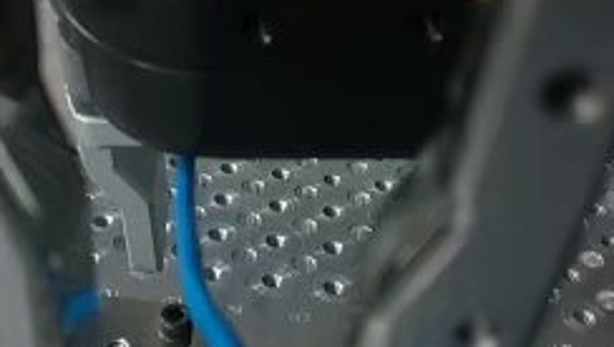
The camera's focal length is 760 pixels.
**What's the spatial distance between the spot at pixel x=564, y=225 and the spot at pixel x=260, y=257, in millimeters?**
187

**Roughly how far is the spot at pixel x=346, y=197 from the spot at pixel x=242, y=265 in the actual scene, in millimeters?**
56

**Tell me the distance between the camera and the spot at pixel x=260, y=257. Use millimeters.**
256

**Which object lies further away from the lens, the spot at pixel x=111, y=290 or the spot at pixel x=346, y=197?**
spot at pixel x=346, y=197

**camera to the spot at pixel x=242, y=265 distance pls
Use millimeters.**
252

